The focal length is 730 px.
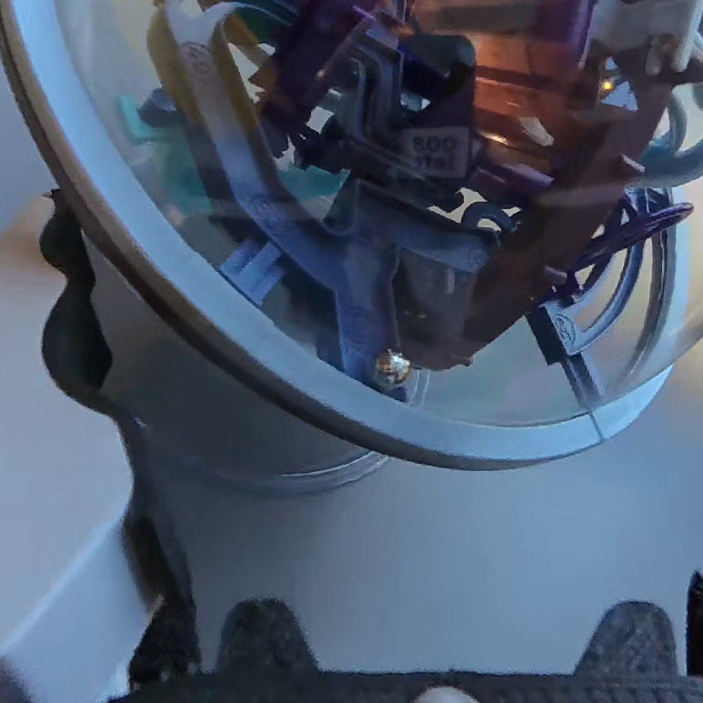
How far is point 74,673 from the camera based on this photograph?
0.07 meters

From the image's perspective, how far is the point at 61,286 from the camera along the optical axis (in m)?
0.10

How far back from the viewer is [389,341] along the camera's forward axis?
0.11m

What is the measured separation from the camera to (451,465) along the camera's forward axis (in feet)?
0.38

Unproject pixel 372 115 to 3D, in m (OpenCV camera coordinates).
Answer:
(0.004, -0.034, 0.100)

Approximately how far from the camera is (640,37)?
0.305 feet

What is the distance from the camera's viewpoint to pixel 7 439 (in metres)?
0.09

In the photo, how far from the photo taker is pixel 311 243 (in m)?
0.11

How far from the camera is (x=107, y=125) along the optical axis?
104mm

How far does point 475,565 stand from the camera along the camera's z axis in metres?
0.21
